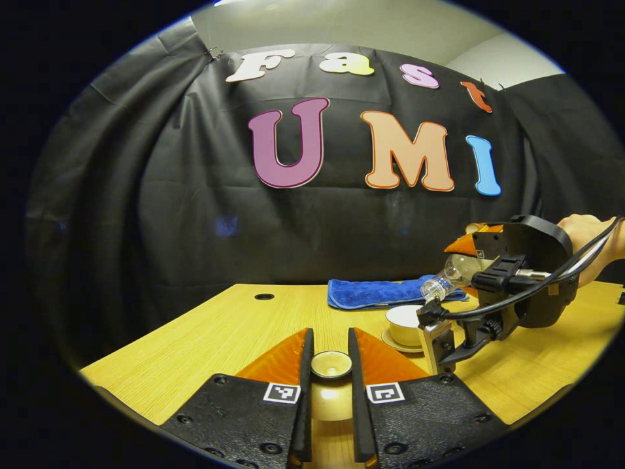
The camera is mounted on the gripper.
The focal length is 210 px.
The spot at <286, 121> to the spot at <245, 116>, how far?
Options: 175mm | 306mm

175mm

what is distance of the spot at <245, 116> to the camera
Options: 428mm | 619mm | 897mm

619mm

The spot at <180, 341> — depth?
Options: 229mm | 131mm | 402mm

229mm

Depth reading at the spot at <215, 318>?
Options: 1357mm | 689mm | 177mm | 350mm

350mm

What's the length of the vector from the spot at <239, 366> to the spot at <154, 280>?
Options: 548mm | 353mm

548mm

